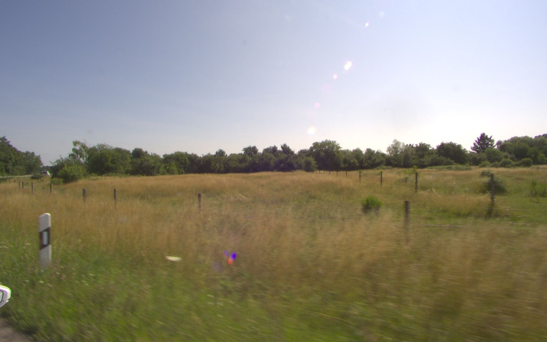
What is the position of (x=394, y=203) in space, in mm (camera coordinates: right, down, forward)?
(7315, 1931, 17871)

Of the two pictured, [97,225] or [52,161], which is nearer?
[97,225]

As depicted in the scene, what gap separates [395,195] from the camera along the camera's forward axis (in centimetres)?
2109

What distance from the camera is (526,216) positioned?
38.3ft

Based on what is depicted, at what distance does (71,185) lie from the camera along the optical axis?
135ft

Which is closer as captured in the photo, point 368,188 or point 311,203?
point 311,203

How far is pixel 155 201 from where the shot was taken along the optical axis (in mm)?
21638

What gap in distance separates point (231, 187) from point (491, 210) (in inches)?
872

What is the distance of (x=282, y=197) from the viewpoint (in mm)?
20173

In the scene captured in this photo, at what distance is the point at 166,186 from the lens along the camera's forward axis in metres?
28.6

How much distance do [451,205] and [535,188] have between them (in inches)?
396

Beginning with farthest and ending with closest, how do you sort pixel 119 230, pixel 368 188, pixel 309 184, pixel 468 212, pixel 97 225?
pixel 309 184
pixel 368 188
pixel 468 212
pixel 97 225
pixel 119 230

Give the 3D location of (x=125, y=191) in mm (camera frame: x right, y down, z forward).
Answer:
(-14624, 1912, 28727)

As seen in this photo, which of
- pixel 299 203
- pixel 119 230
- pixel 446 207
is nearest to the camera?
pixel 119 230

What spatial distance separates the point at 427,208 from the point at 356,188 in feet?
29.8

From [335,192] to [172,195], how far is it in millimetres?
14280

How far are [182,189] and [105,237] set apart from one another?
2363 cm

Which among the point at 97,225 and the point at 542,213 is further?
the point at 542,213

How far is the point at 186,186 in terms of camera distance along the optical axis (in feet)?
90.3

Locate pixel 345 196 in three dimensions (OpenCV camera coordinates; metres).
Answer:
(5.57, 1.91, 22.76)

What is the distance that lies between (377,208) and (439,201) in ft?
11.7

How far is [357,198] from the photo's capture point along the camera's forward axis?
22.0 meters

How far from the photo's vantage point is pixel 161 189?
28305 millimetres
